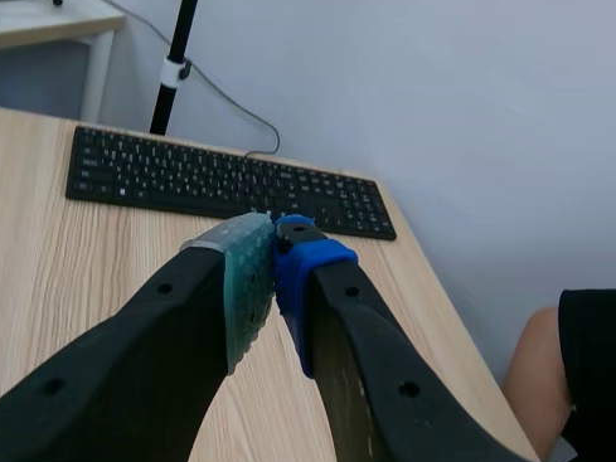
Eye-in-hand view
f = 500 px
Along the camera's viewing axis, the spot at pixel column 23, row 283 is four hundred twenty-seven millimetres out.
From the viewpoint of this photo, the spot at pixel column 387, row 413 is sixty-three millimetres away.
In this photo, of the spot at pixel column 384, row 273 and the spot at pixel column 466, row 179, the one closer to the camera is the spot at pixel column 384, row 273.
In camera coordinates, the spot at pixel column 466, row 205 has a depth of seven hundred fifty-five millimetres.
The spot at pixel column 439, row 144 appears at a camera distance of seven hundred thirty-three millimetres.
Measured in 3D, the distance from the spot at pixel column 466, row 179 to the spot at pixel column 23, row 283 is five hundred eighty-eight millimetres.
From where the picture was taken, the spot at pixel column 291, row 34 is about seven hundred fifty-seven millimetres away.
